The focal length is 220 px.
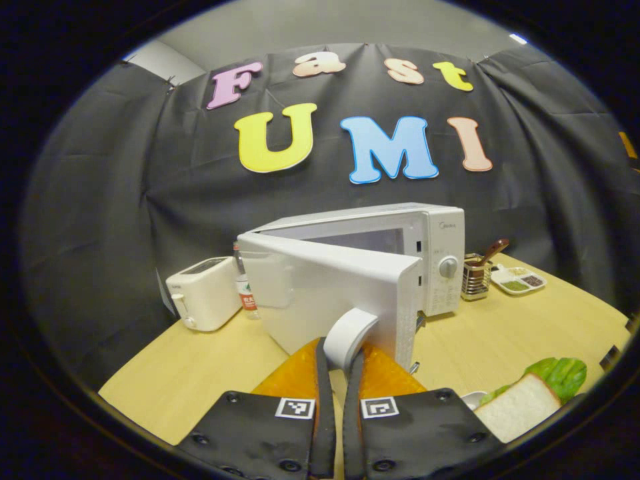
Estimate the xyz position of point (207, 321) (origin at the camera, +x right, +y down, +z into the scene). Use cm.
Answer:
(-30.1, 24.0, 46.9)

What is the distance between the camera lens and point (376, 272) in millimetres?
116

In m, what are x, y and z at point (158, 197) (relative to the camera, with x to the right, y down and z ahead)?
(-0.761, -0.226, 0.766)

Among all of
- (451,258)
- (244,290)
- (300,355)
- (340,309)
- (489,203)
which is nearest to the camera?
(300,355)

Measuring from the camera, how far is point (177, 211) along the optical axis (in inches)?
30.53

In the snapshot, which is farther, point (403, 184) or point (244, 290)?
point (403, 184)

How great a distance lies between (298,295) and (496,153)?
3.600 feet

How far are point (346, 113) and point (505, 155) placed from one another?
799mm

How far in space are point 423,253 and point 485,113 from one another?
102.6 centimetres

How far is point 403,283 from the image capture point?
109 mm

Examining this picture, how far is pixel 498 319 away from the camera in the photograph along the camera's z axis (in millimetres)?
322

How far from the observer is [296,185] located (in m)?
0.76

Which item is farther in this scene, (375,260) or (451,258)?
(451,258)

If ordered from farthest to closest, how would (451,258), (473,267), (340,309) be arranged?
(473,267)
(451,258)
(340,309)

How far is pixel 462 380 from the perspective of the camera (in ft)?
0.68

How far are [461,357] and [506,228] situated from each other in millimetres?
796

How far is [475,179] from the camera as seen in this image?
69.6 centimetres

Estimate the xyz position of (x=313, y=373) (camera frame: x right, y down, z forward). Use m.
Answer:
(-0.005, 0.079, 0.090)

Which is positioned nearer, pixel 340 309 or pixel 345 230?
pixel 340 309

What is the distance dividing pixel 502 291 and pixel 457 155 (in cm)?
64.2

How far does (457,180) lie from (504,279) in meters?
0.49

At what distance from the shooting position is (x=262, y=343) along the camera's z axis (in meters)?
0.42

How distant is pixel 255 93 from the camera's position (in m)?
0.72
